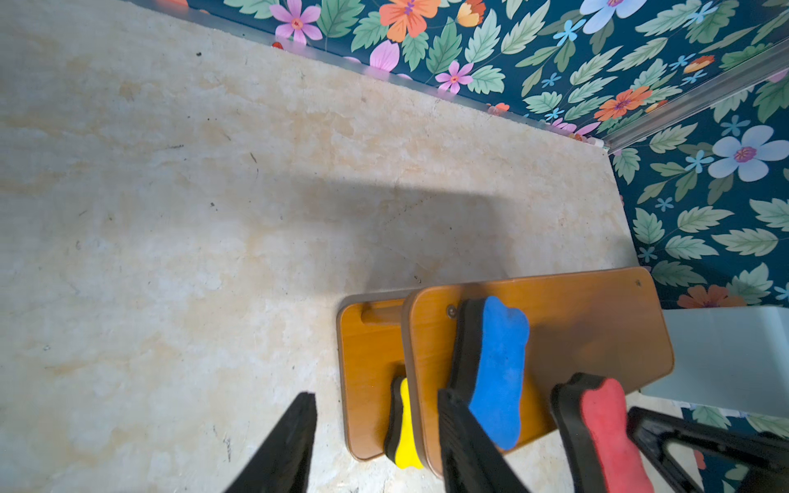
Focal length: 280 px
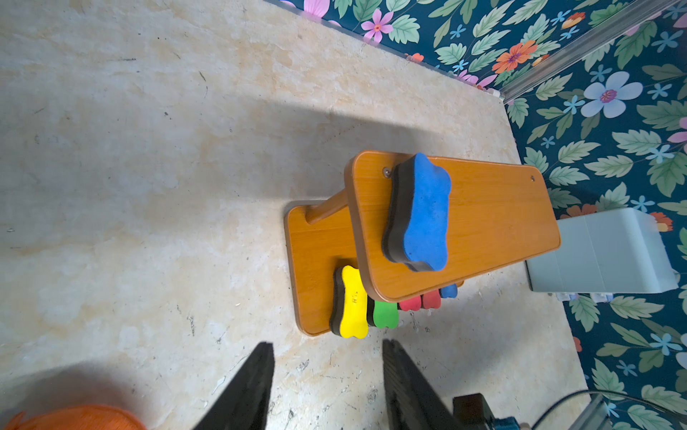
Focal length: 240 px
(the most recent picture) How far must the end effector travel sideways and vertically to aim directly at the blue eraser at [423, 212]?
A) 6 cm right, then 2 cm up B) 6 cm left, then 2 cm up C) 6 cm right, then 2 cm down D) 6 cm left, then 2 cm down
A
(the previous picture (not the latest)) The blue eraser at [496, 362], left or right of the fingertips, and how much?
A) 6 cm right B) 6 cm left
A
